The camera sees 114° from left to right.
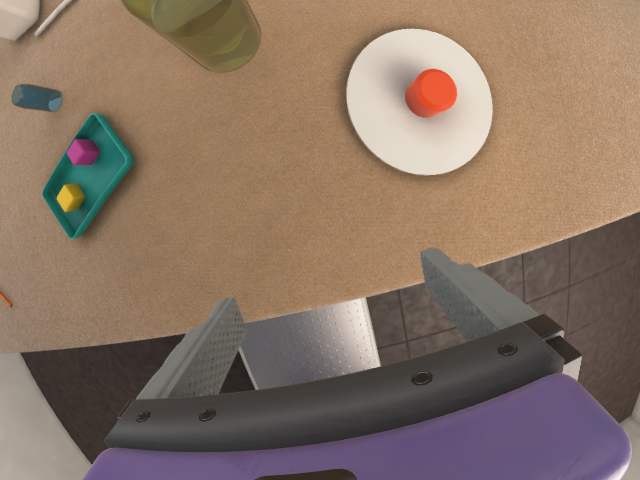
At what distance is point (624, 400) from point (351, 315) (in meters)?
2.496

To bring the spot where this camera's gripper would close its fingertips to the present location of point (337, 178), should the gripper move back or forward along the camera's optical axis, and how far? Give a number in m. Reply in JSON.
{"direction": "forward", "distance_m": 0.224}

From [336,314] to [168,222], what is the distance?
78.8cm

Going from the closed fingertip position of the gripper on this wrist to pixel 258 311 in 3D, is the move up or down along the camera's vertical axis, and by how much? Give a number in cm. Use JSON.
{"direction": "down", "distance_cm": 7.2}

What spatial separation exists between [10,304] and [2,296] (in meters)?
0.033

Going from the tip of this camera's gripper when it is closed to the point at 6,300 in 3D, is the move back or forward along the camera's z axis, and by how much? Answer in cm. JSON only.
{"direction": "forward", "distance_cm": 28.3}

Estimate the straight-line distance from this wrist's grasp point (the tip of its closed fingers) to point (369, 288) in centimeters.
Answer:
26.5

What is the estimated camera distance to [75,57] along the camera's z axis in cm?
36.8

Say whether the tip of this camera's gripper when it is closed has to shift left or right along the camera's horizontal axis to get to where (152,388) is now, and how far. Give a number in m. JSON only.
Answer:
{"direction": "left", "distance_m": 0.068}

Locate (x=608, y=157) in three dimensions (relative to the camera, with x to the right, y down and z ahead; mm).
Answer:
(498, -142, 381)

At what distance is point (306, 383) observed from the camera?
2.80 inches

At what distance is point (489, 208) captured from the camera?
0.409m

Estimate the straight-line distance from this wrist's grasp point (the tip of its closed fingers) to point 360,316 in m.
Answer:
0.962

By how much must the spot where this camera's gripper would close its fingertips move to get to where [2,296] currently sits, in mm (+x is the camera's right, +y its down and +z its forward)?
(-727, 97, 281)

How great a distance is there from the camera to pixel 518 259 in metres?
1.240

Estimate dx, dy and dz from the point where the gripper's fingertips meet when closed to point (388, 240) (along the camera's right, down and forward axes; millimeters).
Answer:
(86, -30, 240)

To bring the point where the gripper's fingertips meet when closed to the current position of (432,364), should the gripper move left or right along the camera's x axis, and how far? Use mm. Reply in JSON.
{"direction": "right", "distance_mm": 19}

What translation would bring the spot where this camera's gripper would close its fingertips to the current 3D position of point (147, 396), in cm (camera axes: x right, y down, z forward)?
(-6.8, 2.5, -8.9)

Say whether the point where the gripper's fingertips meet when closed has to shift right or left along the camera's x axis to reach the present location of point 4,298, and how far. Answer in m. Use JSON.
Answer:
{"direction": "left", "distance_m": 0.720}

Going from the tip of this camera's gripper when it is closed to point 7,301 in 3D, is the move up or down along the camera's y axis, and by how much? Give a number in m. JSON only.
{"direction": "down", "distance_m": 0.107}
